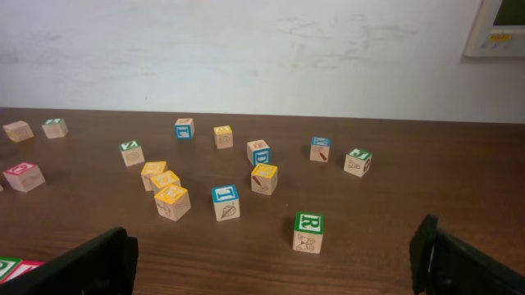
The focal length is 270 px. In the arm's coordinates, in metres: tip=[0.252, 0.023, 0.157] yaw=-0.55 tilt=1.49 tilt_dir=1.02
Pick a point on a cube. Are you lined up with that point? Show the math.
Cube: pixel (308, 232)
Going straight down, the gripper lands: below the picture
Offset right in the picture ≈ 0.047 m
Offset up in the picture ≈ 0.134 m
Picture right, in the arm's axes = (cos(yaw), sin(yaw)) = (cos(-0.55), sin(-0.55)) = (0.853, -0.523)
Picture up, in the arm's axes = (-sin(yaw), cos(yaw)) = (0.523, 0.853)
Move = offset right * picture right + offset up * picture up = 0.047 * (0.853, -0.523) + 0.134 * (0.523, 0.853) = (0.110, 0.090) m
Goal = tip + move = (0.252, 0.023) + (0.110, 0.090) = (0.362, 0.113) m
Distance to move = sqrt(0.110^2 + 0.090^2) = 0.142 m
Lined up (within 0.02 m)? 0.142 >= 0.02, so no
